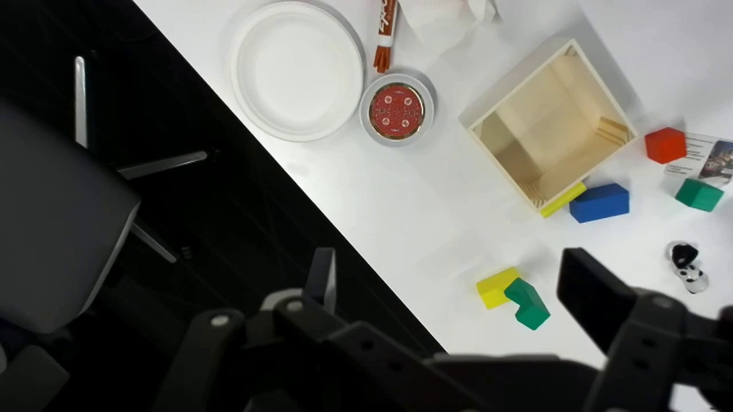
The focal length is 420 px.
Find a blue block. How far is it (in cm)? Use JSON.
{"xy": [599, 202], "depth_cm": 50.8}
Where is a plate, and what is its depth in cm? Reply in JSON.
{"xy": [298, 71], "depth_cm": 48.1}
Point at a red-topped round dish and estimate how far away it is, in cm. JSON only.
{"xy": [398, 110], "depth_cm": 49.4}
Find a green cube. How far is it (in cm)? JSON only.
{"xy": [698, 195], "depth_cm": 50.2}
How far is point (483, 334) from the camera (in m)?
0.625
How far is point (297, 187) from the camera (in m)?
1.318
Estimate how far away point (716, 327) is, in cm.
11.1
